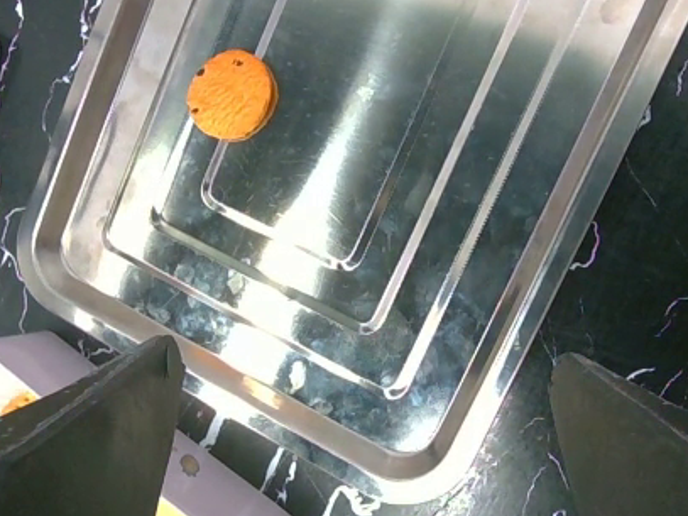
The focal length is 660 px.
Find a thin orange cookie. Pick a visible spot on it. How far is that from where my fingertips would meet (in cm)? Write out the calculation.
Where the fingertips would meet: at (358, 367), depth ~ 14.9 cm
Thin orange cookie: at (234, 88), depth ~ 31.3 cm
Forward = object depth - fingertip depth = 31.3 - 14.9 = 16.4 cm
Right of the fingertips ~ -6.1 cm
Down from the fingertips ~ -11.0 cm
Total distance = sqrt(forward**2 + right**2 + down**2) = sqrt(16.4**2 + (-6.1)**2 + (-11.0)**2) = 20.7 cm
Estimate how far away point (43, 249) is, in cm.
34.6
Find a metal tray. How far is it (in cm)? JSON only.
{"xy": [354, 266], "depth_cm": 30.8}
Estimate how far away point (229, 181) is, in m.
0.324
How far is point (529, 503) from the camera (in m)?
0.291
